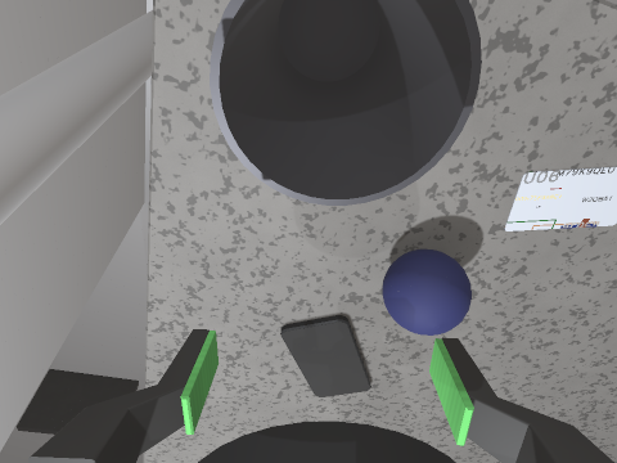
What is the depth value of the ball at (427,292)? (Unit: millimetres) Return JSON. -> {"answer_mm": 259}
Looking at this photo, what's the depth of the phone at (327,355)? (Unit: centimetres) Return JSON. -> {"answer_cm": 39.4}
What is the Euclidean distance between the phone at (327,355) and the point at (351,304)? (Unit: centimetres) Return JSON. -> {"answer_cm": 7.8}
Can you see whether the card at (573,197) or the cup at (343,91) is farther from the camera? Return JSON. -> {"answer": "card"}
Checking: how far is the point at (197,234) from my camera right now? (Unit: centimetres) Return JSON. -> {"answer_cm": 29.6}
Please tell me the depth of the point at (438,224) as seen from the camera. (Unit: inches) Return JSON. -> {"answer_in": 11.5}
